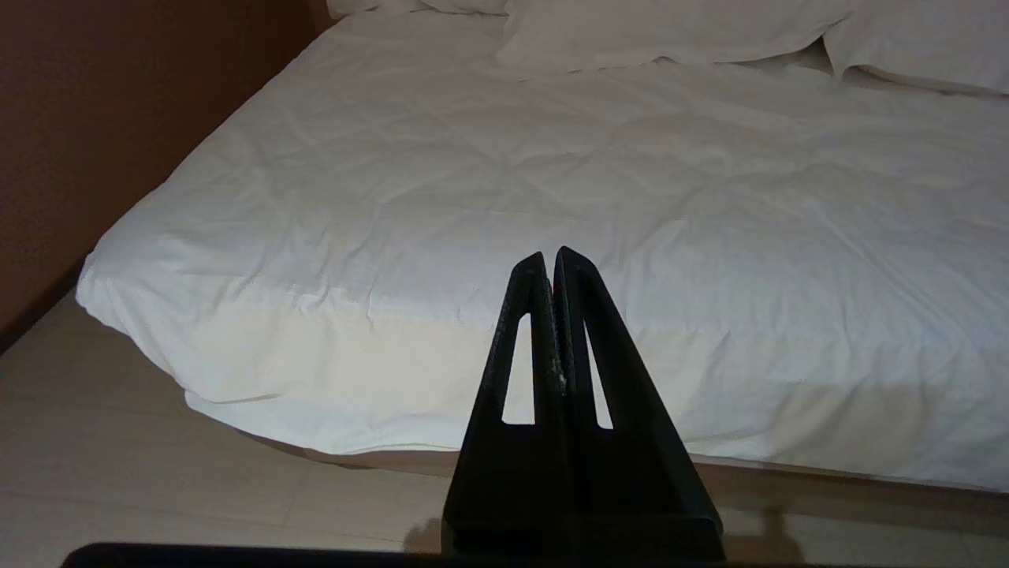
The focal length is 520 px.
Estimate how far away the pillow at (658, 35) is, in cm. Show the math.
Actual size: about 58.2 cm
Edges: (505, 35), (820, 35)
Size in the image = 820 - 505 = 315 px
Depth = focal length * actual size / size in the image = 520 * 58.2 / 315 = 96.1 cm
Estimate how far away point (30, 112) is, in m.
1.231
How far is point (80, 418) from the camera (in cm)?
110.0
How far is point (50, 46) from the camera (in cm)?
125.0
